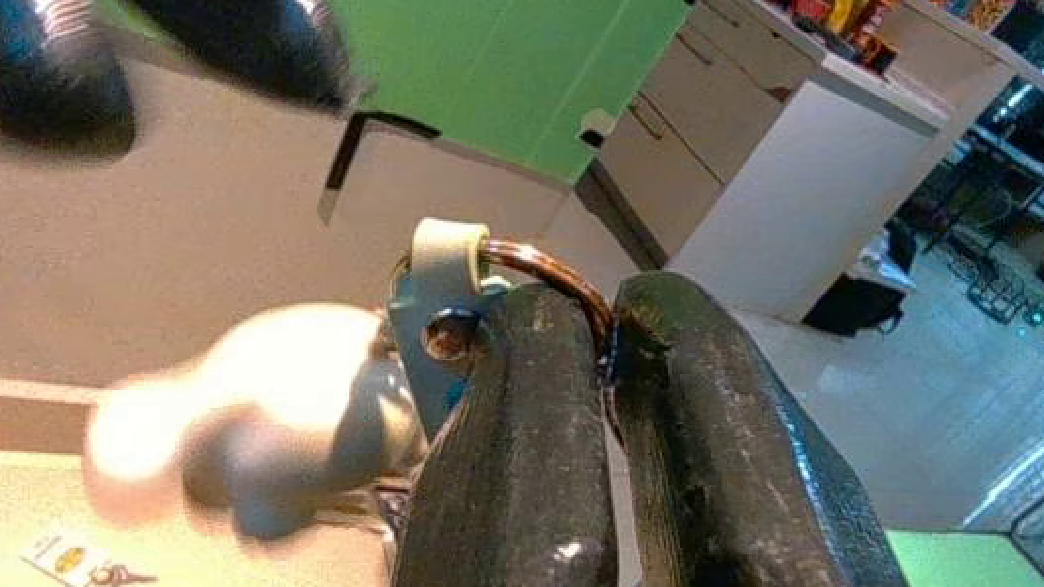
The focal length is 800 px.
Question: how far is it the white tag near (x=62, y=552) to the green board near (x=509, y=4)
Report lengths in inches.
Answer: It's about 30.1 inches.

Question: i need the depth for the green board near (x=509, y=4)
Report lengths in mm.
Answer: It's roughly 813 millimetres from the lens.

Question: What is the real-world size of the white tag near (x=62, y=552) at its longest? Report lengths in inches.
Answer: 2.8 inches, roughly.

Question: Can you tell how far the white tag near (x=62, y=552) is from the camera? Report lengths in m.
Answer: About 0.865 metres from the camera.

